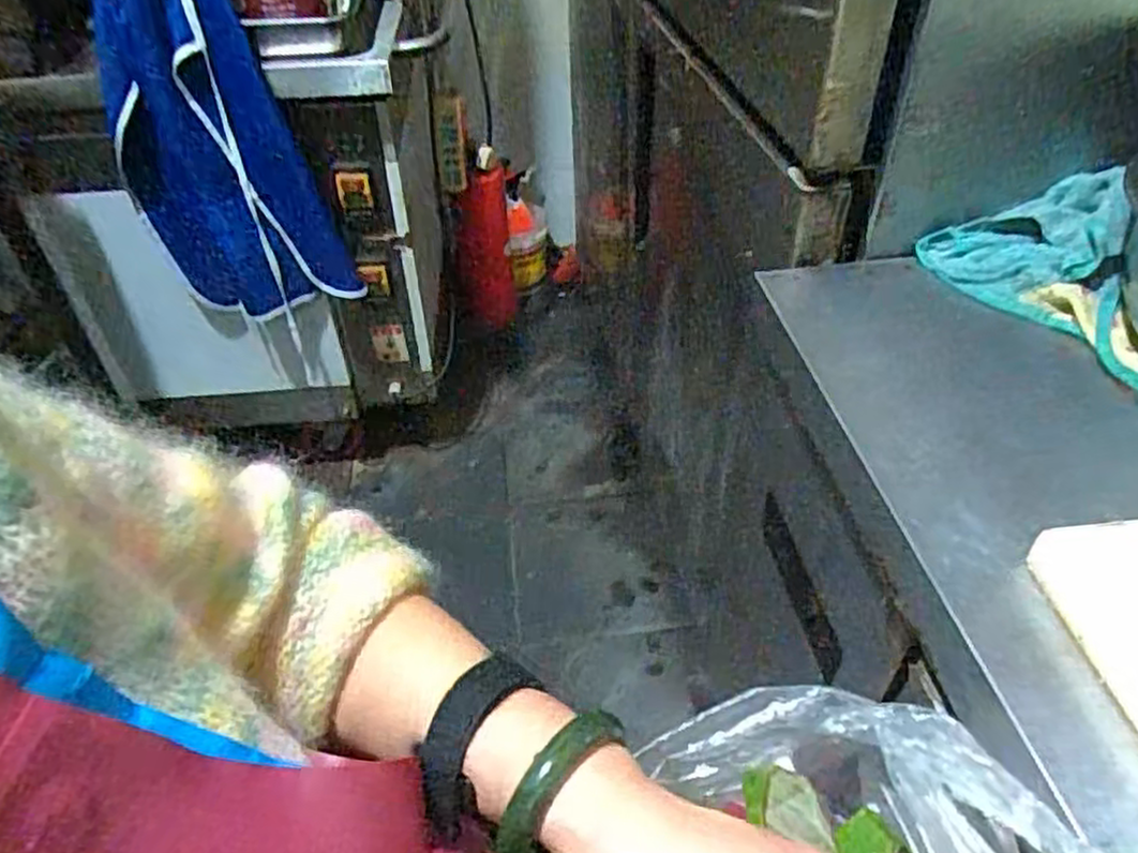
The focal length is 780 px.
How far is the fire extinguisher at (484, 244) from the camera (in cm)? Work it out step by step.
Opposite edges: (478, 167), (491, 330)
Actual span ≈ 36.4 cm
Span in pixels = √((491 − 478)² + (330 − 167)²) = 164 px
Distance from the camera = focal length × actual span / span in pixels = 780 × 36.4 / 164 = 173.1 cm
